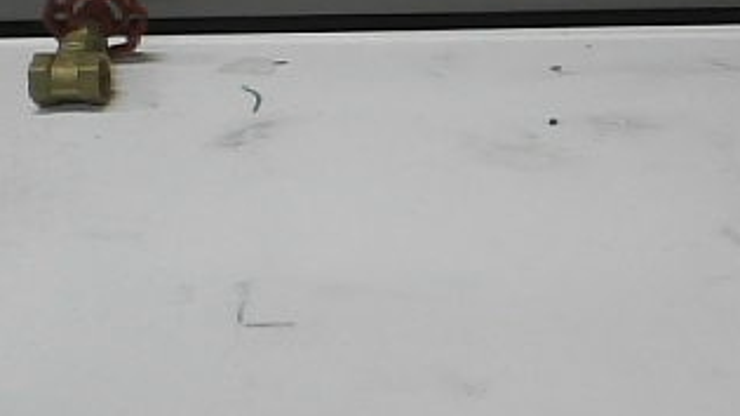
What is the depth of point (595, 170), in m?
0.506
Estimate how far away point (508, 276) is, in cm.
43.0
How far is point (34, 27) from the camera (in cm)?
66.5
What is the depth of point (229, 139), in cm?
53.6
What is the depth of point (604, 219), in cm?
46.7
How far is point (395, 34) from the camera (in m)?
0.657
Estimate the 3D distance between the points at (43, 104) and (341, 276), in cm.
21.8
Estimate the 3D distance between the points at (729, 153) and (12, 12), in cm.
41.8
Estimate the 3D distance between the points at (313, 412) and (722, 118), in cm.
26.6
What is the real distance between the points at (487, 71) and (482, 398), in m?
0.269
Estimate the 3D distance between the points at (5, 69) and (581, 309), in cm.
37.2
